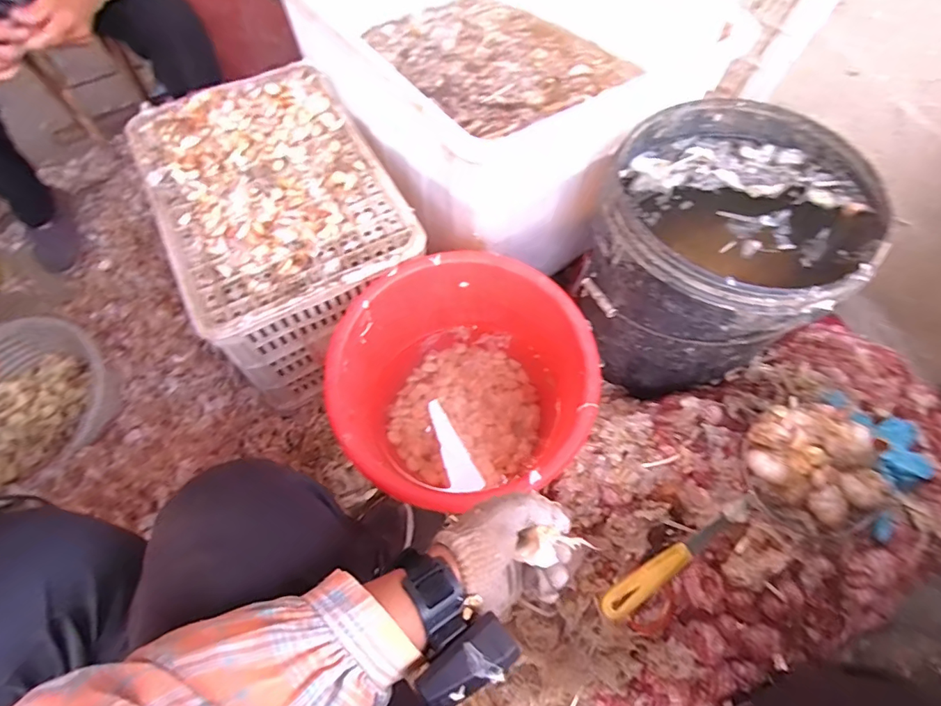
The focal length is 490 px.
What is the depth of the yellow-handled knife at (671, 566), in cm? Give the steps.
Edges: (606, 617), (722, 516)
Real size parallel to the image plane ≈ 18.1 cm
Apparent size = sqrt((722 - 606)^2 + (617 - 516)^2) = 154 px
Depth = focal length * real size / apparent size = 490 * 18.1 / 154 = 57.6 cm
